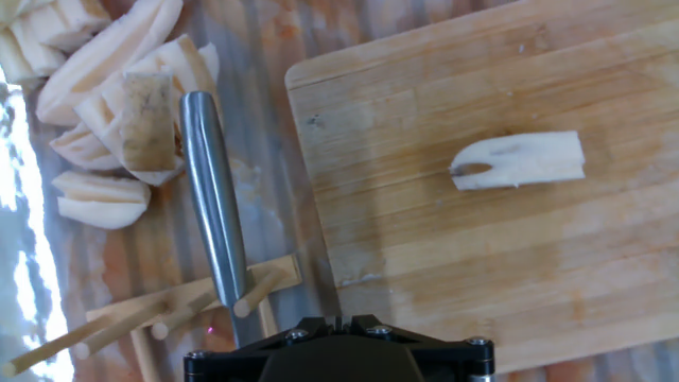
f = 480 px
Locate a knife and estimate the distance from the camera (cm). (216,228), 25.3 cm
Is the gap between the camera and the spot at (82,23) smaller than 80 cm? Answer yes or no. Yes
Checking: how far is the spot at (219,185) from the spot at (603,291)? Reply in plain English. Going straight from the spot at (219,185) to the spot at (603,291) covers 25.0 cm.
